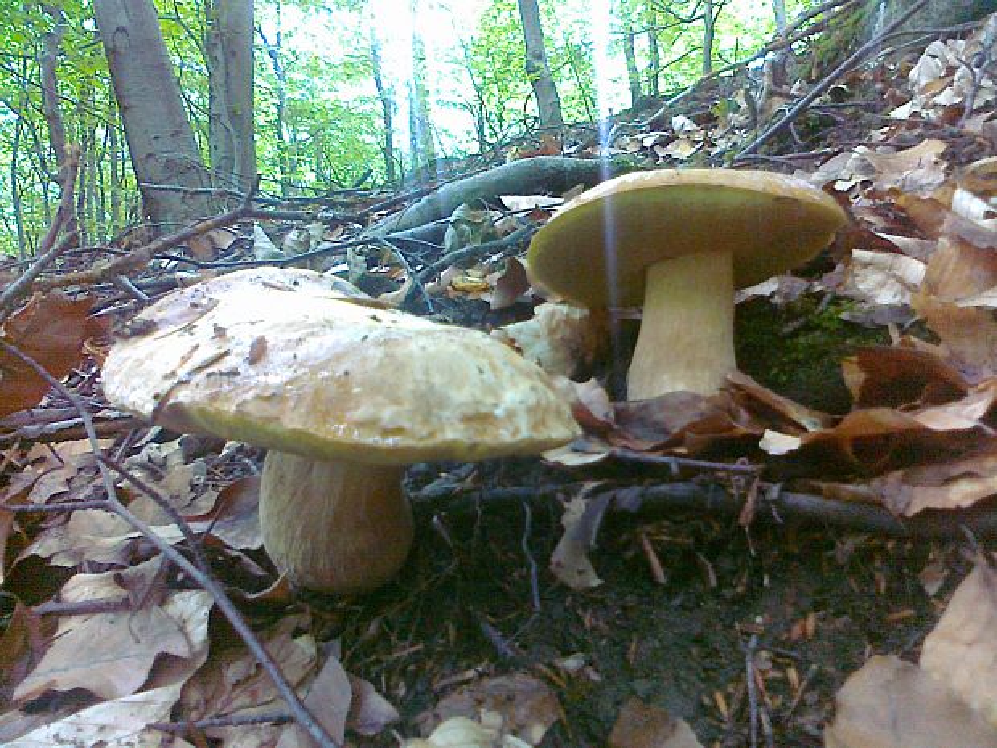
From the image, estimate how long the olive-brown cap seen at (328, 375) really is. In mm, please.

approximately 124 millimeters

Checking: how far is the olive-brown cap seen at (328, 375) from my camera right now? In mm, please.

approximately 232 millimeters

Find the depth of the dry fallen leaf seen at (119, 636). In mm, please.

approximately 284 millimeters

